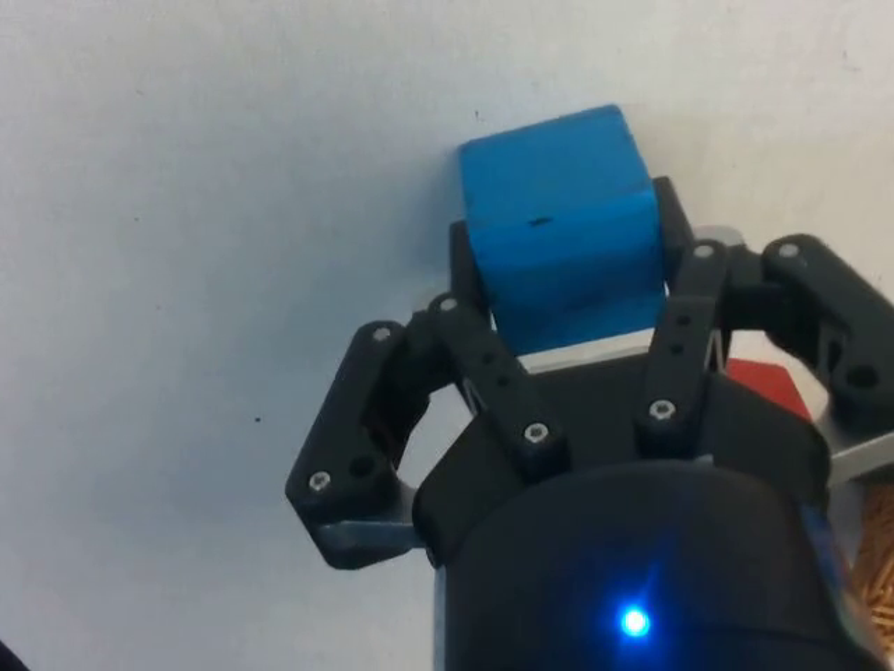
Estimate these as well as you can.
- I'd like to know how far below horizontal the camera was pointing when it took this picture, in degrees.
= 49
